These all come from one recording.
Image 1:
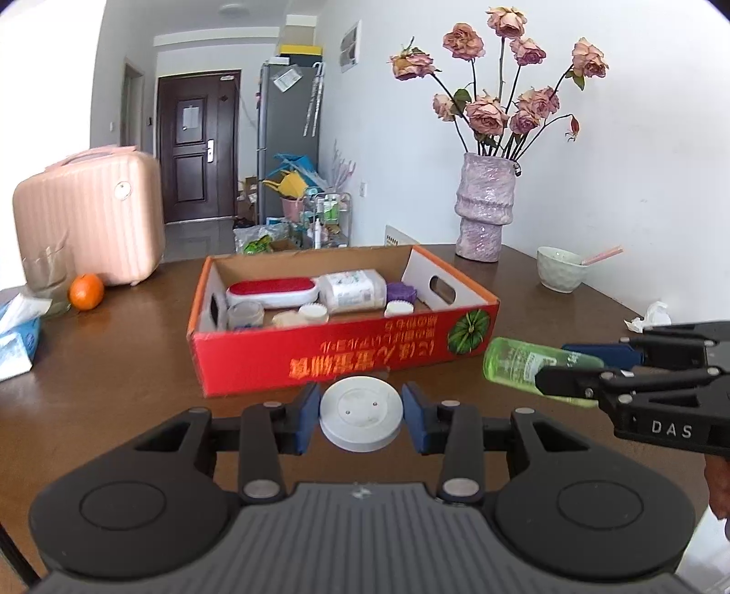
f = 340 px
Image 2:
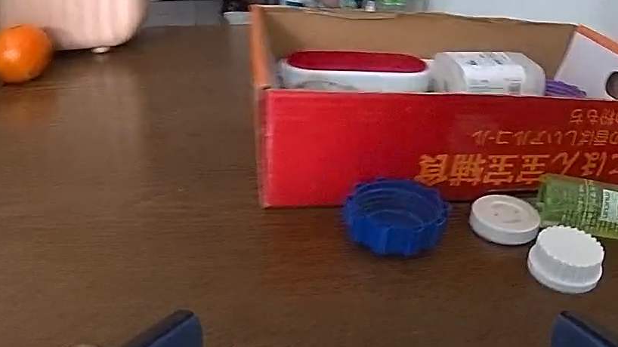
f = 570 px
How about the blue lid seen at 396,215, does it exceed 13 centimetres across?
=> No.
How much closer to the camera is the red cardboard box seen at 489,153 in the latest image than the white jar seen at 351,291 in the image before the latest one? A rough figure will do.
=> 12 centimetres.
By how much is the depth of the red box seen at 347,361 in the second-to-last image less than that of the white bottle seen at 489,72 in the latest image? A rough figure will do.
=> 13 centimetres.
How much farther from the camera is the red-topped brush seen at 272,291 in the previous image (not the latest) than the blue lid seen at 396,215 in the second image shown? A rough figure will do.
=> 15 centimetres.
